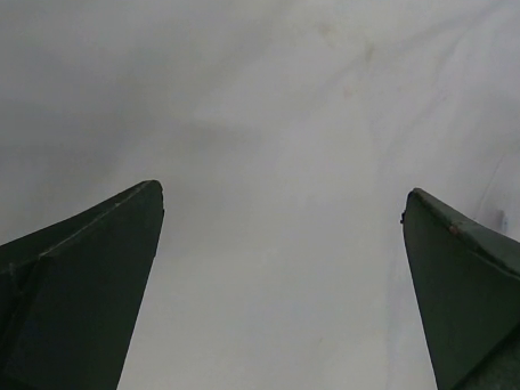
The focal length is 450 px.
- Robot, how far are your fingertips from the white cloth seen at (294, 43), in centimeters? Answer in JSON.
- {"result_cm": 12.3}
